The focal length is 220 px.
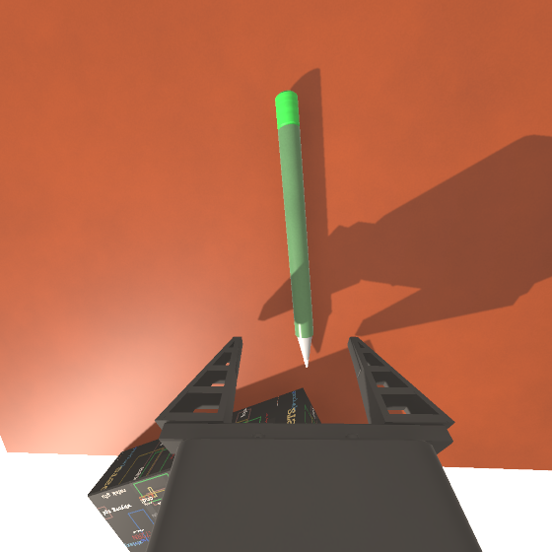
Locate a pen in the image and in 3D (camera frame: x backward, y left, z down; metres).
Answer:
[295, 216], at (-0.107, -0.010, -0.030)

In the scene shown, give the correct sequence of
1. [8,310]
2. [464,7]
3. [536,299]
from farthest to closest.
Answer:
[8,310]
[536,299]
[464,7]

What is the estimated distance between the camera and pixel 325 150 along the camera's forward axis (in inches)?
4.30

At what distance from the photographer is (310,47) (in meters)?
0.101

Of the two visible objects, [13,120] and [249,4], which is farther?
[13,120]

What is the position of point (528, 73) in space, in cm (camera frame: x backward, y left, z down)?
(-9.5, -11.2, -8.9)

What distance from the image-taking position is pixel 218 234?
0.123 m

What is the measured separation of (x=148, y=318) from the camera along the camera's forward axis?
0.457 ft

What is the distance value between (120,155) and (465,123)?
0.579ft

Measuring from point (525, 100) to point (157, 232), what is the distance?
0.193m

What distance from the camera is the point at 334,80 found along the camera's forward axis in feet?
0.337

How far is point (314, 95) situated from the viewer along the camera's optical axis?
105 millimetres

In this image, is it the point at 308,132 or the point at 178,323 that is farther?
the point at 178,323

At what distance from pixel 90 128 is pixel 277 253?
124 mm

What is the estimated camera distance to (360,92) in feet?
0.337

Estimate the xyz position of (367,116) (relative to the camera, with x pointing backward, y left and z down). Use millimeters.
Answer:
(-104, -44, -77)

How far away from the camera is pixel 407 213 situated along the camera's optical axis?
11.1cm

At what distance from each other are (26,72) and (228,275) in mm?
152
